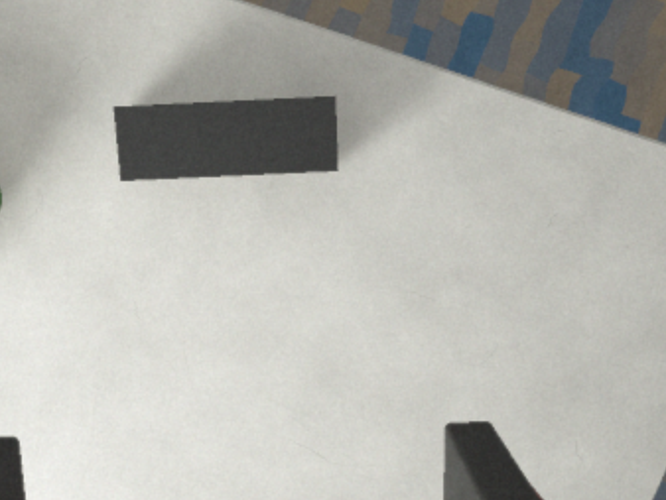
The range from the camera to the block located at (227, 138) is 40 cm.
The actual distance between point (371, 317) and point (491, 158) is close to 12 cm.
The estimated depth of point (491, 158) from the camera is 44 cm.
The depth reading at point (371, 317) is 46 cm.
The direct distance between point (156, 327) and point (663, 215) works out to 31 cm.
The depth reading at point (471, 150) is 44 cm.
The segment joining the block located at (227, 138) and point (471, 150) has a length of 14 cm.
